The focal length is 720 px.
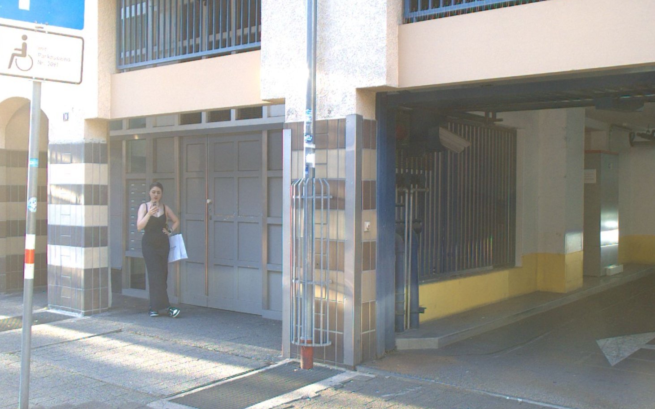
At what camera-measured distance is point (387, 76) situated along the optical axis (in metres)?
5.98

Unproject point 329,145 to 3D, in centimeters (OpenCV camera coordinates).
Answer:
(1, -49, 630)

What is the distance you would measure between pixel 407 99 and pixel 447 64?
60cm

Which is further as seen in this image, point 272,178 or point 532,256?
point 532,256

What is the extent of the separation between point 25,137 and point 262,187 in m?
4.34

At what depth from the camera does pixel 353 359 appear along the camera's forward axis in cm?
624

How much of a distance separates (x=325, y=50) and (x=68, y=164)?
4.09m

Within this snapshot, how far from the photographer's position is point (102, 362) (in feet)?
21.4

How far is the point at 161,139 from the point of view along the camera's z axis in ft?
32.5

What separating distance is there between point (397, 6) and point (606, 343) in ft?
12.4

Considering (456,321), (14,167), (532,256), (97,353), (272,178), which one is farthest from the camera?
(14,167)

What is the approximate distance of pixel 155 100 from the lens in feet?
26.4

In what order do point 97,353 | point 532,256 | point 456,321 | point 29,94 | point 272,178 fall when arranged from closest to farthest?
point 97,353, point 456,321, point 272,178, point 29,94, point 532,256

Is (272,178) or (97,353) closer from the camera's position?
(97,353)

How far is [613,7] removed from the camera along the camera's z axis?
16.7 ft

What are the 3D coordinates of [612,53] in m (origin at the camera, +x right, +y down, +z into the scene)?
(1.96, -0.99, 5.08)

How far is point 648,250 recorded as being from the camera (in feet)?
44.3

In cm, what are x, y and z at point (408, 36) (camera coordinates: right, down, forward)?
(67, -133, 608)

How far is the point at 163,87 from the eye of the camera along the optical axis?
7.96m

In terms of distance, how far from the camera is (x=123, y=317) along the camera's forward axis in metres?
8.54

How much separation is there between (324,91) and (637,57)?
253 cm

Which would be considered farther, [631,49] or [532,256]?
[532,256]

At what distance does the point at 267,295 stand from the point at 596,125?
6.42 metres
